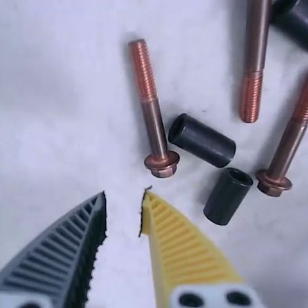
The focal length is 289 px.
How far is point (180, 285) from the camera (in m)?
0.080
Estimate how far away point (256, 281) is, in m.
0.229
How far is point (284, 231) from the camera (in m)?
0.204
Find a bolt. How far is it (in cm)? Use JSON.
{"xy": [152, 109], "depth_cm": 15.1}
